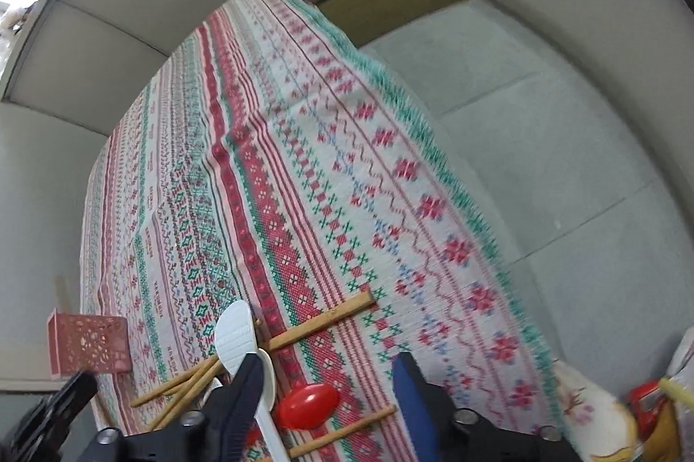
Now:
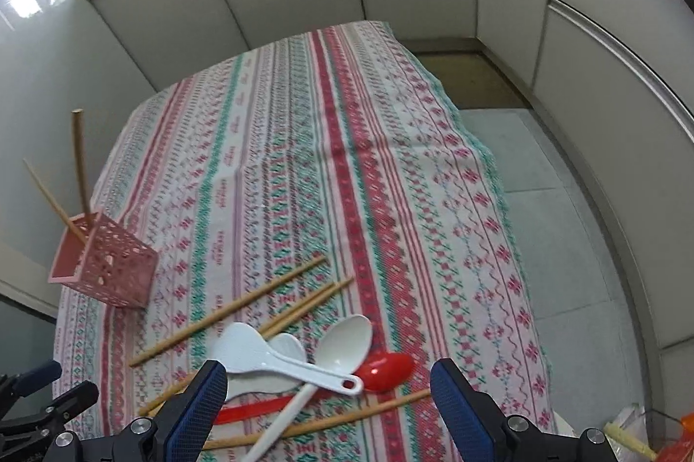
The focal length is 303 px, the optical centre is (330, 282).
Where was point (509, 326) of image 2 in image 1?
[456, 320]
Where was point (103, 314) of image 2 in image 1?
[111, 381]
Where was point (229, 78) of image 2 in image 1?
[142, 113]
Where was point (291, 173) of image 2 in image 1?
[189, 198]
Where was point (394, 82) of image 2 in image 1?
[270, 39]
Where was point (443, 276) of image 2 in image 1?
[349, 270]
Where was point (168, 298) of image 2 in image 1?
[141, 357]
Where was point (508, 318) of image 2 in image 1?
[453, 307]
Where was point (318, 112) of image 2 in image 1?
[206, 115]
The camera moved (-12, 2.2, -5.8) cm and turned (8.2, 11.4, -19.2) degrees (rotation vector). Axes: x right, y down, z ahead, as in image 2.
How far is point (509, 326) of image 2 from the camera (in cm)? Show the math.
Match in image 1: (456, 320)
Lens distortion: too large to triangulate
Depth by eye ≈ 21.0 cm
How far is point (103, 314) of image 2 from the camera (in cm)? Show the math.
Match in image 1: (111, 381)
Lens distortion: too large to triangulate
Depth by eye ≈ 30.7 cm
